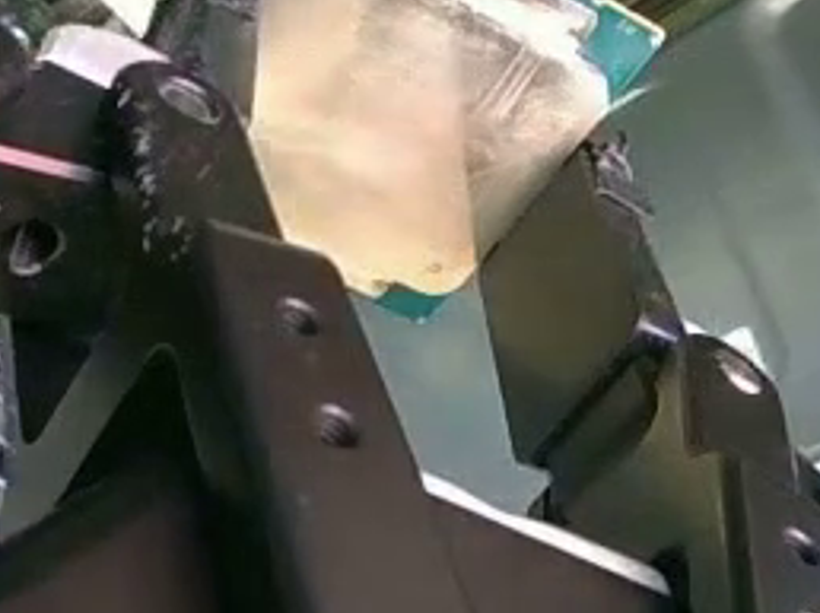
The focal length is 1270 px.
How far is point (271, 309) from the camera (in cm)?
8.5
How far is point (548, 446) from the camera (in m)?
0.131
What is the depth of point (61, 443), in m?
0.100
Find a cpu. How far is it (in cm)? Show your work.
Location: (417, 109)
Edges: (255, 13), (544, 179)
Span in pixels = sqrt((544 - 255)^2 + (179 - 13)^2) = 333 px
True span ≈ 4.0 cm
Distance = focal length * true span / span in pixels = 1270 * 4.0 / 333 = 15.3 cm
